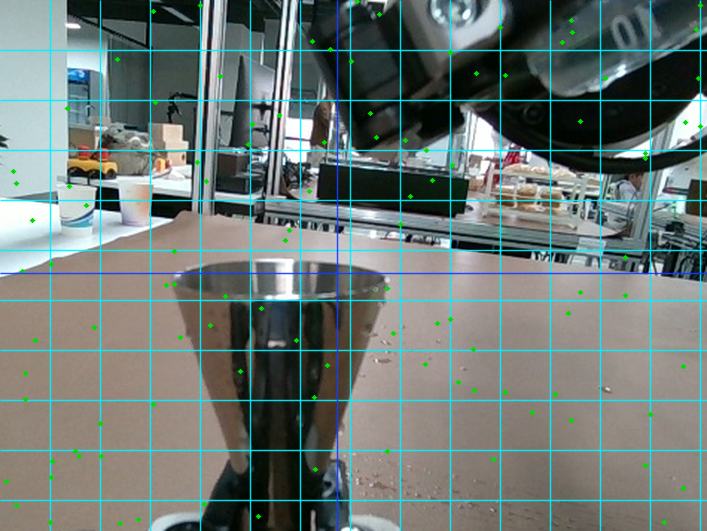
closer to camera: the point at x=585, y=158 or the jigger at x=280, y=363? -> jigger at x=280, y=363
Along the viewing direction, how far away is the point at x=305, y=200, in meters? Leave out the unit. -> 1.873
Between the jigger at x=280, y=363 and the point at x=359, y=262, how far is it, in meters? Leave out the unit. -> 0.886
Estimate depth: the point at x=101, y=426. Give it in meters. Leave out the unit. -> 0.368
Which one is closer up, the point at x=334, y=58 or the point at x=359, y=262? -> point at x=334, y=58
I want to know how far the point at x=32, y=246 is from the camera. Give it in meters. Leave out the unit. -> 0.865
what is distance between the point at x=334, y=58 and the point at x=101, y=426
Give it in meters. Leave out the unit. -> 0.296
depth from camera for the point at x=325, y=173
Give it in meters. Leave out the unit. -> 1.875
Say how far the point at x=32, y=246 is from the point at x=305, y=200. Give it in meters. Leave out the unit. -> 1.080
